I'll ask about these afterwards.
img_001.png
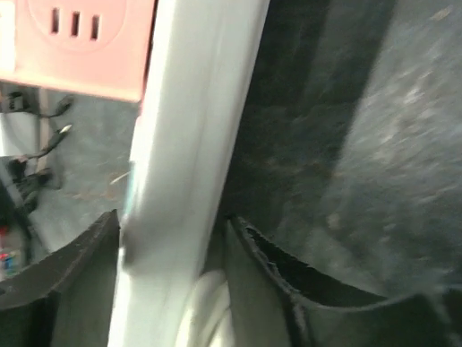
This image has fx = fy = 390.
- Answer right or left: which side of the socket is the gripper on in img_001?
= right
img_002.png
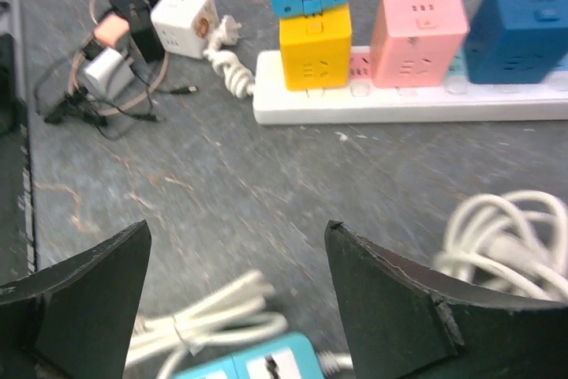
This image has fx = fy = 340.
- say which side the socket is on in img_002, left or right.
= right
